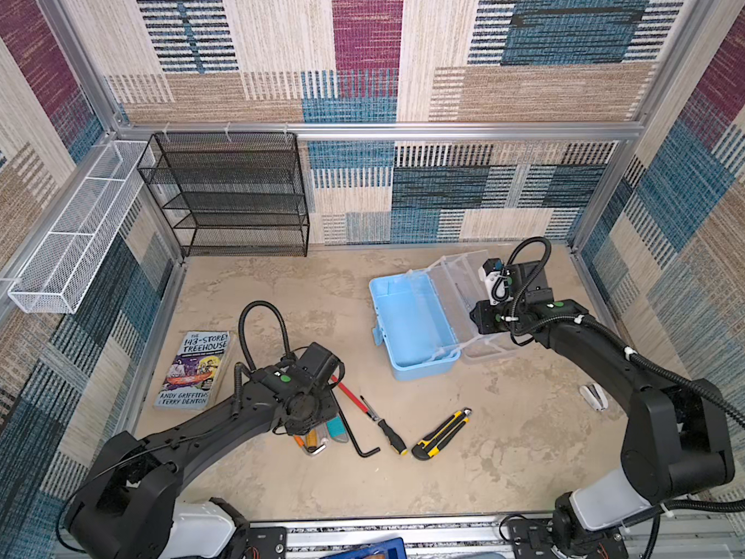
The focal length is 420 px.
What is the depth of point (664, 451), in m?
0.45
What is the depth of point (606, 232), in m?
1.13
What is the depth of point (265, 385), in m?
0.60
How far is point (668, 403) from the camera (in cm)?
45.4
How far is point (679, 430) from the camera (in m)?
0.49
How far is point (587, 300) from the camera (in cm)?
111.2
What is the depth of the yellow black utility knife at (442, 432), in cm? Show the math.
Physical size ≈ 16.4 cm
Endpoints: (415, 458), (468, 406)
Size in pixels = √((468 − 415)² + (458 − 406)²) = 74 px
Distance from the camera = focal length × physical size / size in pixels = 420 × 16.4 / 74 = 93.1 cm
